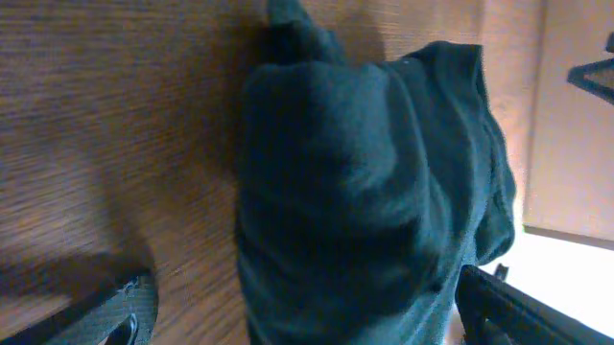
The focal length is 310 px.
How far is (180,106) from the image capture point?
0.100 m

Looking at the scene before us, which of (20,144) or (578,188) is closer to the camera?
(20,144)

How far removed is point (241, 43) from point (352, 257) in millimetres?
85

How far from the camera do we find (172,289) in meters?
0.104

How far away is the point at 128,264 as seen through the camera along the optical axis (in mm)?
93

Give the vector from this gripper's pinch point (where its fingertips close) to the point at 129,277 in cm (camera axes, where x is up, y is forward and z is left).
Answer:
(0.5, -0.9, 4.9)

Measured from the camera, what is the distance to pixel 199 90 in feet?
0.342

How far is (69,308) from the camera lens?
6.7 cm

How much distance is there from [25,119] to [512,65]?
57.8 centimetres

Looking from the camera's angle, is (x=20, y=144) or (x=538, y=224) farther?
(x=538, y=224)

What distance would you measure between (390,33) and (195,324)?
188 mm

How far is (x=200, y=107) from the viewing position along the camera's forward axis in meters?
0.105

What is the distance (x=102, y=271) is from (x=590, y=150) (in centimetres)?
102.5

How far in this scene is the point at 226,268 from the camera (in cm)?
12.0

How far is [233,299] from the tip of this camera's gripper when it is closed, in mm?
44

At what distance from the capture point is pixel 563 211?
853 mm

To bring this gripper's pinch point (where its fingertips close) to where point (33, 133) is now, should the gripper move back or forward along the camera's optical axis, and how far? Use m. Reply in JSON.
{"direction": "back", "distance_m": 0.021}

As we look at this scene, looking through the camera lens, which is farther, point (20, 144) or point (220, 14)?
point (220, 14)

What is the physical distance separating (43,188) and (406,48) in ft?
0.680

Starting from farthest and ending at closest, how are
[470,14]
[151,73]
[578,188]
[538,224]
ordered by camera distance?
[538,224]
[578,188]
[470,14]
[151,73]

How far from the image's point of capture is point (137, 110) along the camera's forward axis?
0.091 meters

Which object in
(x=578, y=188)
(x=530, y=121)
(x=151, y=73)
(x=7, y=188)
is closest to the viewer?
(x=7, y=188)

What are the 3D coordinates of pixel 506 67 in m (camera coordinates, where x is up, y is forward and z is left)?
(0.152, 0.445, -0.285)

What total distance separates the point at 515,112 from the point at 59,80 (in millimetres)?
641

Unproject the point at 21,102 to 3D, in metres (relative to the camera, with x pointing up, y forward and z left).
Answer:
(0.017, 0.072, 0.067)

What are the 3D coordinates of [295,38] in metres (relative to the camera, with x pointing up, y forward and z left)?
(0.054, 0.124, 0.005)

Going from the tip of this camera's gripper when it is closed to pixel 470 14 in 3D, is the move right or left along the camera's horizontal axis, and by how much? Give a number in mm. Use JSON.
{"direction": "right", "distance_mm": 160}
